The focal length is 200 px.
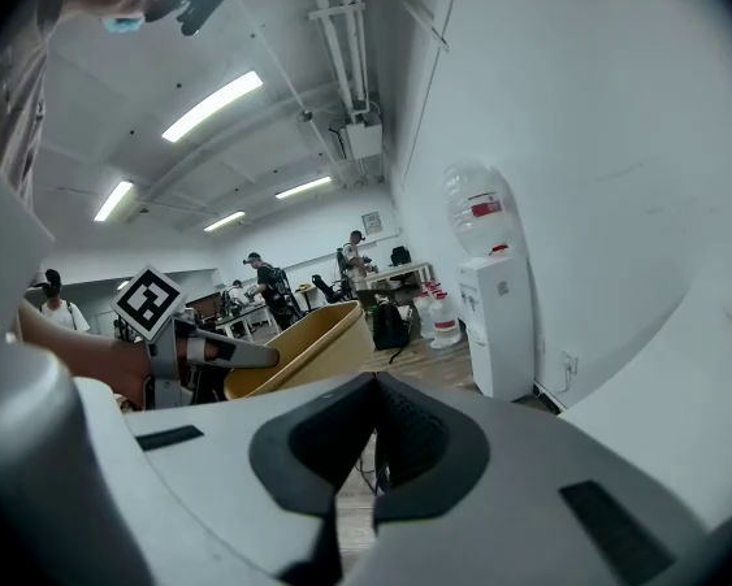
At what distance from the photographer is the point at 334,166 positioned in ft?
12.679

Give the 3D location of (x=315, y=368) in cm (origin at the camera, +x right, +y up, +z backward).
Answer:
(-4.6, -6.9, -17.4)

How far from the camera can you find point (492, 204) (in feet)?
2.601

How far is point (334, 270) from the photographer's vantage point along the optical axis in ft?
17.191

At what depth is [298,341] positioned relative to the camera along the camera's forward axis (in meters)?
0.279

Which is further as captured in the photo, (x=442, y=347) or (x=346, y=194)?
(x=346, y=194)

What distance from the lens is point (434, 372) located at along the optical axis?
1534mm

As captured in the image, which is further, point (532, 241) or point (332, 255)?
point (332, 255)

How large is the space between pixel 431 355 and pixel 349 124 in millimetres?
3121

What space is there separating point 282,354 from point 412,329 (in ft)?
7.873

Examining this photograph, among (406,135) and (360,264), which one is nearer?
(406,135)

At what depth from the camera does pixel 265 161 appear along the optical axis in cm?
322.6

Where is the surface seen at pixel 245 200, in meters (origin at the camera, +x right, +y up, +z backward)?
(-3.026, 2.220, -4.140)

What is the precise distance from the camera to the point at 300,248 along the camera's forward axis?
16.790 ft

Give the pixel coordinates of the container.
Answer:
(302, 348)

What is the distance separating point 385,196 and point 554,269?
4.873 m

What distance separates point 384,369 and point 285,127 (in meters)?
3.826

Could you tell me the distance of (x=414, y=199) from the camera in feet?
8.868
